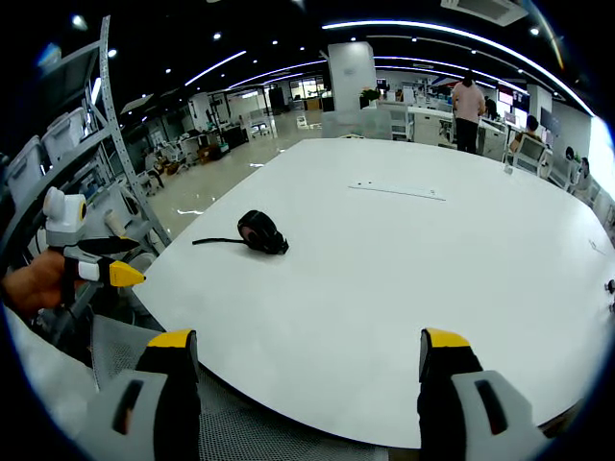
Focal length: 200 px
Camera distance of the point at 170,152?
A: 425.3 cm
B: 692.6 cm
A
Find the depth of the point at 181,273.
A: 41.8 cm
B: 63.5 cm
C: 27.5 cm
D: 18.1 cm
A
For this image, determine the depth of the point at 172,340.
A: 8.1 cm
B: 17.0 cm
A
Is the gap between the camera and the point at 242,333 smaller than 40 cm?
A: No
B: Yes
B
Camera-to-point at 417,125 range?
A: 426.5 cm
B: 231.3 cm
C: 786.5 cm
B
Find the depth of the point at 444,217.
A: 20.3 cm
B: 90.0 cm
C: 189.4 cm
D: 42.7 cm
D
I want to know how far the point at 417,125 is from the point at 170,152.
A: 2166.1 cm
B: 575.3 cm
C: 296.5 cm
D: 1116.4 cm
B
